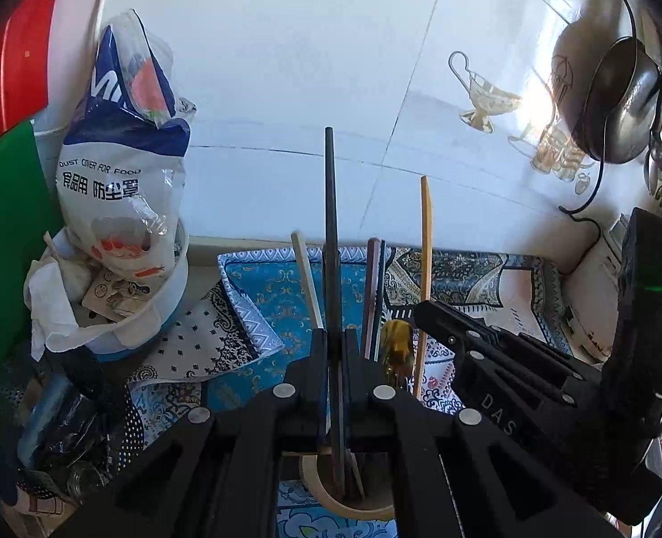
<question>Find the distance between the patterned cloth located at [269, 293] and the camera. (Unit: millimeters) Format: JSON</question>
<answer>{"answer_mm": 358}</answer>
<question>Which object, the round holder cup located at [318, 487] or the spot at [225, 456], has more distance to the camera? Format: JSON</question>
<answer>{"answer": "round holder cup located at [318, 487]"}</answer>
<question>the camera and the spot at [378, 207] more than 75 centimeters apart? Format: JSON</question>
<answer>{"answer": false}</answer>
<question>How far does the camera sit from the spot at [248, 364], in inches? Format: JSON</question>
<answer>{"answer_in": 11.2}</answer>
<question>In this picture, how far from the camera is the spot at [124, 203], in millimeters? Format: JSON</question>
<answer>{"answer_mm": 166}</answer>
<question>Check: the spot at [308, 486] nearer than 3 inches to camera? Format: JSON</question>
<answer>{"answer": false}</answer>
